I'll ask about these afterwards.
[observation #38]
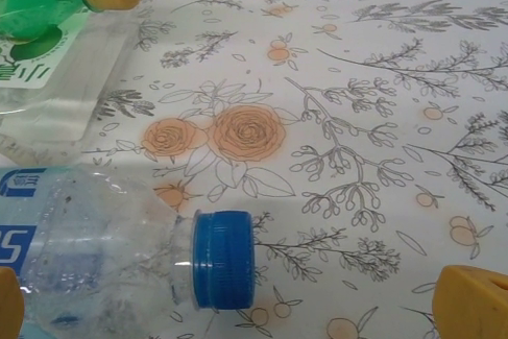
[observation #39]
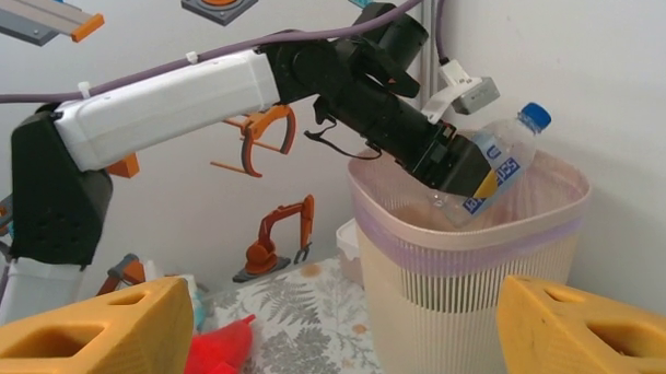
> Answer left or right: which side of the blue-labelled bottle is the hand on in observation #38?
right
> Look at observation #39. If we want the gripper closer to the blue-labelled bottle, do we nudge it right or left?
right
